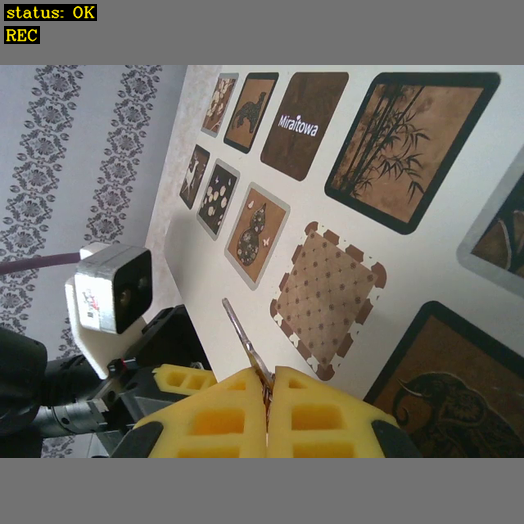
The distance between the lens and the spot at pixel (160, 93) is 26.8 inches.
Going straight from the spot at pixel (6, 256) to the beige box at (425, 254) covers 28.7 inches.
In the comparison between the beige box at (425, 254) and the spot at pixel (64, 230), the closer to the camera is the beige box at (425, 254).
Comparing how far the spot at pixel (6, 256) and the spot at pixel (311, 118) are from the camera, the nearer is the spot at pixel (311, 118).
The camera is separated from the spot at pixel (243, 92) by 6.7 inches.
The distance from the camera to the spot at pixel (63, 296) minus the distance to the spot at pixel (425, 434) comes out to 22.9 inches.
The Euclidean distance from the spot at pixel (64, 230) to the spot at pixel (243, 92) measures 23.7 inches.
